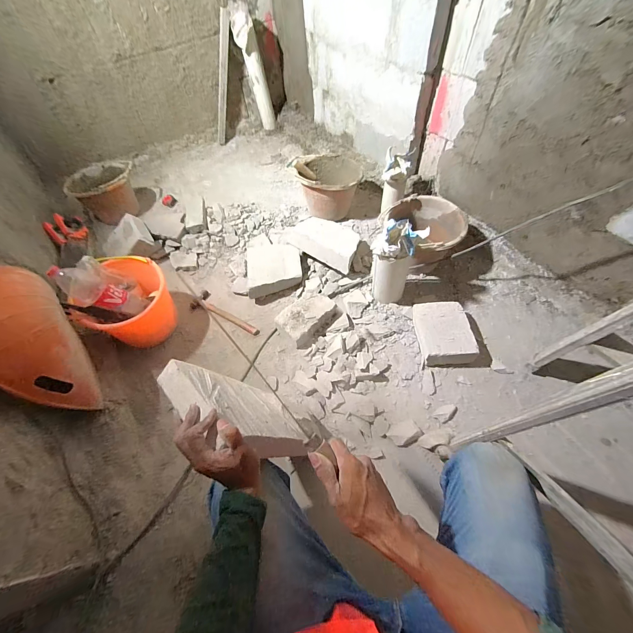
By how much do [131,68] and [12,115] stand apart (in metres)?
0.571

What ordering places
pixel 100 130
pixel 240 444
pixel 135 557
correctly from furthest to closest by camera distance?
1. pixel 100 130
2. pixel 135 557
3. pixel 240 444

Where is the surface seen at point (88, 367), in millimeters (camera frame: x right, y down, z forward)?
(-646, 143, 817)

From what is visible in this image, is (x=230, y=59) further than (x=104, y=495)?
Yes

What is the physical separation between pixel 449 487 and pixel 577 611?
1.500 ft

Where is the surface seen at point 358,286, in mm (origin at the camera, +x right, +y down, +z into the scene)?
(165, -118, 1119)

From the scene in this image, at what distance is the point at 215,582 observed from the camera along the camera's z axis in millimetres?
356

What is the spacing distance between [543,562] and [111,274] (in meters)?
1.282

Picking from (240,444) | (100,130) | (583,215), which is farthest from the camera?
(100,130)

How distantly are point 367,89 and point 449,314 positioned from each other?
105.6 cm

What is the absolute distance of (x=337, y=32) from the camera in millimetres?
1245

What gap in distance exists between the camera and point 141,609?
625mm

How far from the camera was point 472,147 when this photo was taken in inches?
42.31

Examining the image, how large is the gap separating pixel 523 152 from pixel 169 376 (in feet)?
3.964

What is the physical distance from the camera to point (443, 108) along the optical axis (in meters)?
1.088

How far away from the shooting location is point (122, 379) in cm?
96.2

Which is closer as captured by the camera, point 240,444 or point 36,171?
point 240,444

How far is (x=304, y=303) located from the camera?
1016 millimetres

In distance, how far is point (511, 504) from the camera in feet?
1.562

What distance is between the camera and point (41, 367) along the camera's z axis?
0.696 m

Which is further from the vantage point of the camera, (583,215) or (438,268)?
(438,268)

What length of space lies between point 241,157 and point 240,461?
1819 mm

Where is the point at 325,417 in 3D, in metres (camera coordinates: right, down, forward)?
(0.026, 0.301, 0.855)
